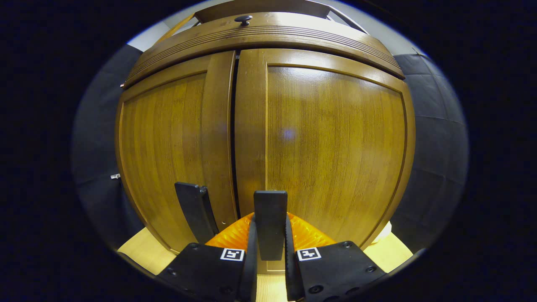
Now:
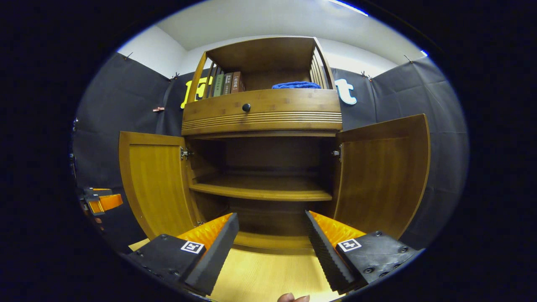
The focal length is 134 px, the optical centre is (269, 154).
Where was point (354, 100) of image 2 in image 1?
hidden
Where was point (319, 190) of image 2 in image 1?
hidden
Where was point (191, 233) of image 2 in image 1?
on the gripper
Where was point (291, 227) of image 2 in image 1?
hidden
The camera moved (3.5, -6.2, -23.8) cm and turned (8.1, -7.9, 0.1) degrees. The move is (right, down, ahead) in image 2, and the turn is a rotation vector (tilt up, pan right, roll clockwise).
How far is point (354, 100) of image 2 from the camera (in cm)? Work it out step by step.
Match in image 1: hidden, so can't triangulate
Depth ≈ 89.8 cm
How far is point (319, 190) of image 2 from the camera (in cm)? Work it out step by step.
Match in image 1: hidden, so can't triangulate
Depth ≈ 47.2 cm
